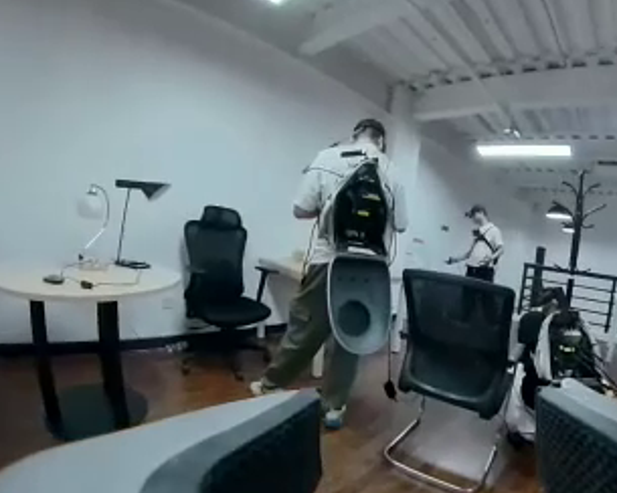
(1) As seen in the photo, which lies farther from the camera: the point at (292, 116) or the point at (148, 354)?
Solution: The point at (292, 116).
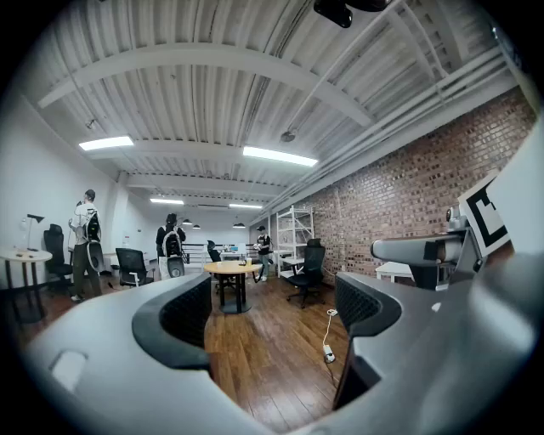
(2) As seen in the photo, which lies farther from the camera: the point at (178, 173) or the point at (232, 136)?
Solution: The point at (178, 173).
